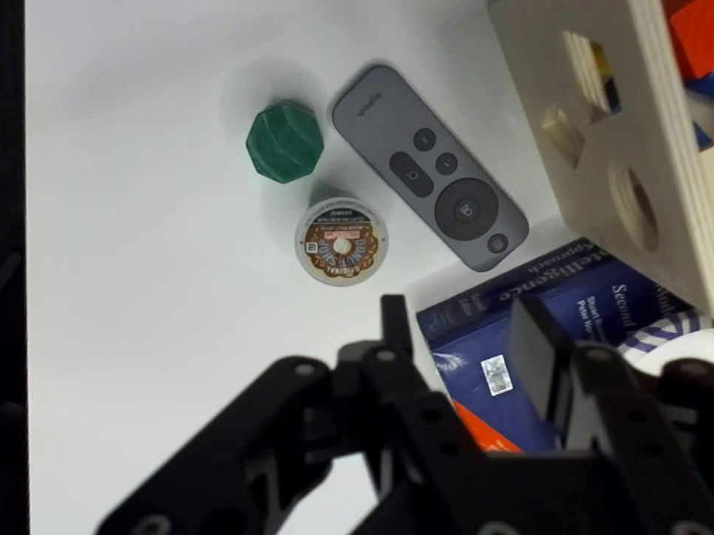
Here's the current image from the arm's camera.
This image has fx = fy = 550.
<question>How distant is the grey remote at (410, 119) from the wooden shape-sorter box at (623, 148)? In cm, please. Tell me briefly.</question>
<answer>They're about 12.5cm apart.</answer>
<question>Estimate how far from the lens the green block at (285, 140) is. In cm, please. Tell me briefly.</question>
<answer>Close to 27.8cm.</answer>
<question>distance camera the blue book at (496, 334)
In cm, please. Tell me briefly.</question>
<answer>31.8cm from the camera.</answer>
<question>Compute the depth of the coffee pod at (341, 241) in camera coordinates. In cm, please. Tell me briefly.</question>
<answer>Maybe 29.1cm.</answer>
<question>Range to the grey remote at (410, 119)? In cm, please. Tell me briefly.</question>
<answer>I'd estimate 31.3cm.</answer>
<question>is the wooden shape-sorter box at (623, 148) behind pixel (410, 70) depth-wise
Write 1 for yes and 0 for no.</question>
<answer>0</answer>
